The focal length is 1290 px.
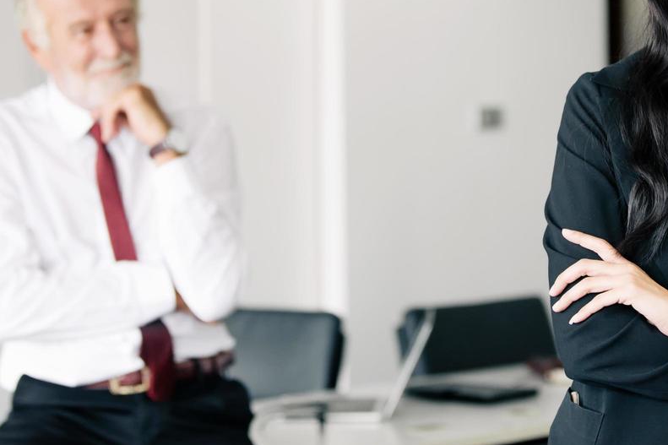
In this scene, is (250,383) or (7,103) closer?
(7,103)

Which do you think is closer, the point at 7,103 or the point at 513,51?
the point at 7,103

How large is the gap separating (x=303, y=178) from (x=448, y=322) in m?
1.96

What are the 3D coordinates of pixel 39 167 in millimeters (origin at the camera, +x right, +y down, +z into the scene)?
(-678, -128, 3036)

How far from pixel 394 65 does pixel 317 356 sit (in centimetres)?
238

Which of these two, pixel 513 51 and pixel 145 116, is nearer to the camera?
pixel 145 116

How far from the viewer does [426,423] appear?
3.21 metres

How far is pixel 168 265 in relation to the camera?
2935 millimetres

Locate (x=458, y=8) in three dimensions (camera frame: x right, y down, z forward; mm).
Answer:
(578, -995, 5904)

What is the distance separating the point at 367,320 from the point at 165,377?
2.98 metres

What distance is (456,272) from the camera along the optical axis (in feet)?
19.6

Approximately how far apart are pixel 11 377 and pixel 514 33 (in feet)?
12.0

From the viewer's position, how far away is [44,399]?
112 inches

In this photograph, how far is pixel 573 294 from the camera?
188cm

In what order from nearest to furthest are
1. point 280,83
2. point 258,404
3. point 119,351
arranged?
point 119,351 < point 258,404 < point 280,83

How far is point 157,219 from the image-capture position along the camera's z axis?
304cm

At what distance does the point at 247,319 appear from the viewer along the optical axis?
12.7ft

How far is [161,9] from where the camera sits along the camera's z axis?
5669 millimetres

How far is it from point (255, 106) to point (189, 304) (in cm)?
283

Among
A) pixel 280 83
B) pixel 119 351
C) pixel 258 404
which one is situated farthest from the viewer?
pixel 280 83

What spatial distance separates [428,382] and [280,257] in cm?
224

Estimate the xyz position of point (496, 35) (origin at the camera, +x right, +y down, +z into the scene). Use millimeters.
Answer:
(763, -880, 5992)

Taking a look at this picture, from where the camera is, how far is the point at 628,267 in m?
1.84
